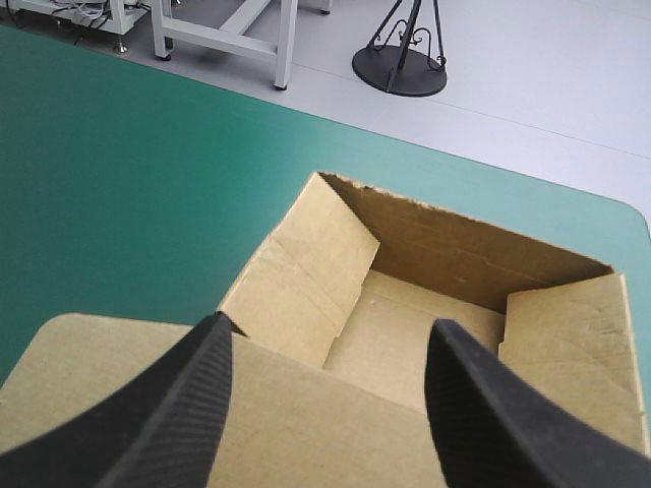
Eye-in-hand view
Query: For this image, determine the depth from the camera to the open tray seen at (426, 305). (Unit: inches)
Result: Estimated at 20.1 in.
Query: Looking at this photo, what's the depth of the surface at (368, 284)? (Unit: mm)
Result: It's 518 mm away.
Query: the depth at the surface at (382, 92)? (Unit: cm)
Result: Somewhere near 233.9 cm.
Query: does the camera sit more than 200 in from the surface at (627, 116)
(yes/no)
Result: No.
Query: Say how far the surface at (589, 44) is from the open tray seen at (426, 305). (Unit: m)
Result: Around 3.256 m, point to point.
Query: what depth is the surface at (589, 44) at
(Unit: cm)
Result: 313.1 cm.
